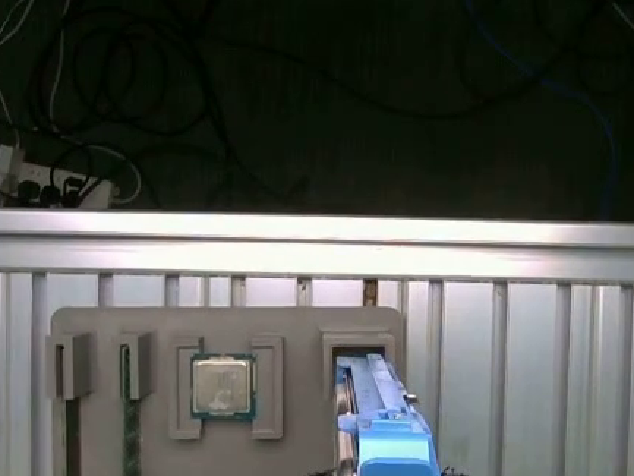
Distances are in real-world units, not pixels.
The spot at x=221, y=296 and the spot at x=505, y=388 are 18.2 centimetres apart.
The picture puts the spot at x=221, y=296 at a depth of 35.1 centimetres.
From the spot at x=584, y=325 to the spot at x=214, y=60 it is 101.8 centimetres.
The camera is separated from the spot at x=286, y=404 by 33.8 centimetres.
The spot at x=410, y=53 lies at roughly 118.9 centimetres from the camera.
Of the spot at x=584, y=325 and the spot at x=214, y=60, the one farther from the camera is the spot at x=214, y=60.
